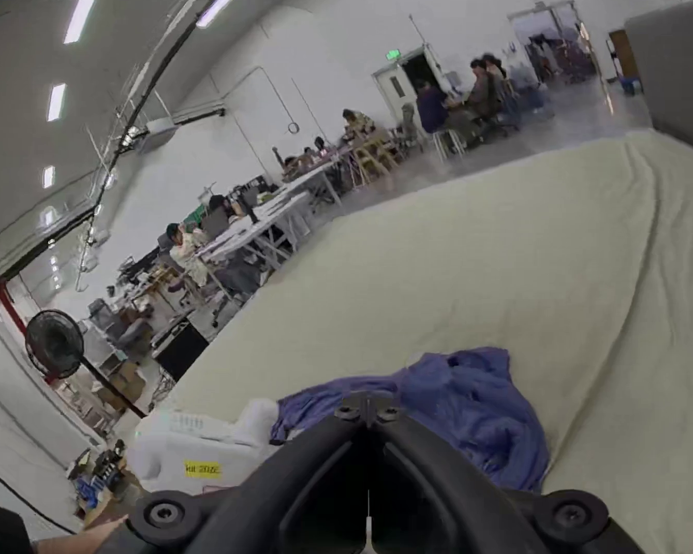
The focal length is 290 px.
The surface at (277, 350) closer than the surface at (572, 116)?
yes
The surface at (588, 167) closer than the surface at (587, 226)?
no
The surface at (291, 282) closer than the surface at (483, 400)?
no
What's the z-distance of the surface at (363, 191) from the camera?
458.4 centimeters
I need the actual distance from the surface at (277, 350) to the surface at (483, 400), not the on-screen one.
62.3 centimeters
